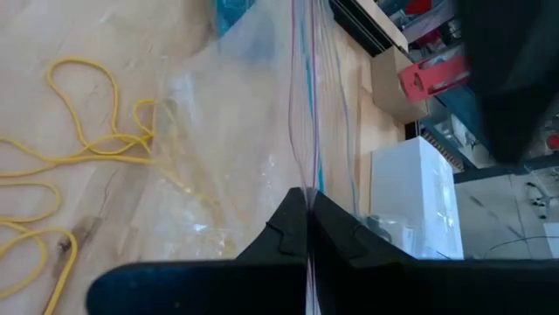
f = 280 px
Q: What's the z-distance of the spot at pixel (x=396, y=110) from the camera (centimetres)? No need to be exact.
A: 52 cm
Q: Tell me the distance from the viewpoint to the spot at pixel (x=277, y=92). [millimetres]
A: 354 mm
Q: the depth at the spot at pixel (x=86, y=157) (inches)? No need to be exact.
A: 8 in
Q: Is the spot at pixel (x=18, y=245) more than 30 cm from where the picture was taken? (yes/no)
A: no
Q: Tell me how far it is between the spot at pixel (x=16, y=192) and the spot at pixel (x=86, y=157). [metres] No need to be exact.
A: 0.04 m
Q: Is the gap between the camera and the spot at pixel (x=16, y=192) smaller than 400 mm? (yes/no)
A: yes
